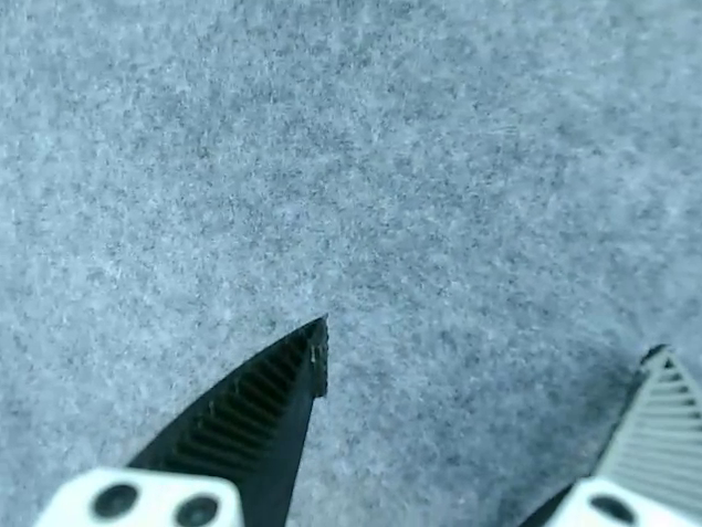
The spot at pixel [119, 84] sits 16.2 cm from the camera.
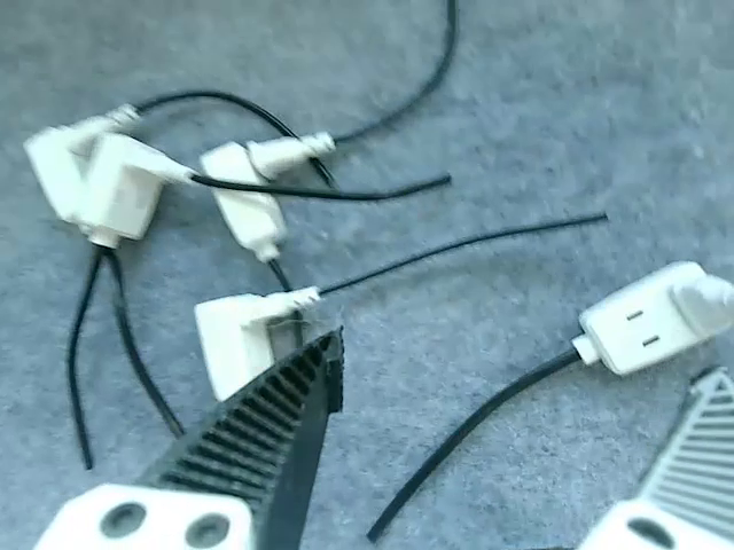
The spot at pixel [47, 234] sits 30.3 cm from the camera.
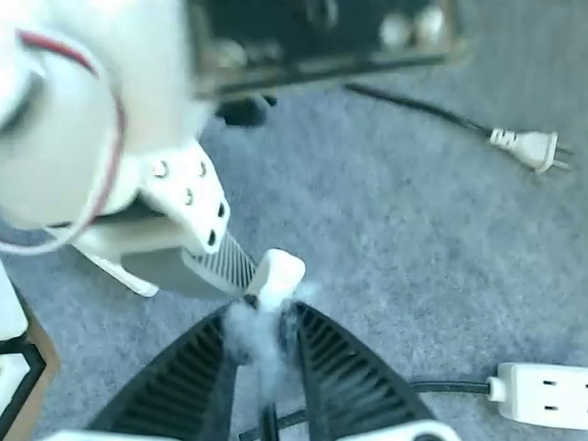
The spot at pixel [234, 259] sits 16.2 cm from the camera.
